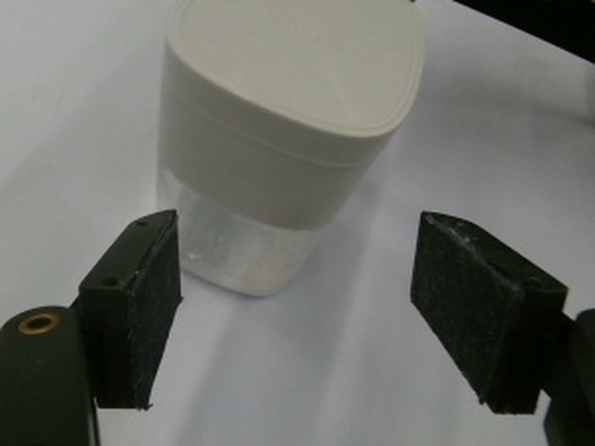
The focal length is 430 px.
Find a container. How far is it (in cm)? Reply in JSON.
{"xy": [291, 73], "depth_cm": 11.7}
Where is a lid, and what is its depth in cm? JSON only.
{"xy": [317, 59], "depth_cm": 12.3}
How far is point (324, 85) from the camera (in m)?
0.118
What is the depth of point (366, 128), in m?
0.114
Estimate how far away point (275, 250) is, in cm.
16.2
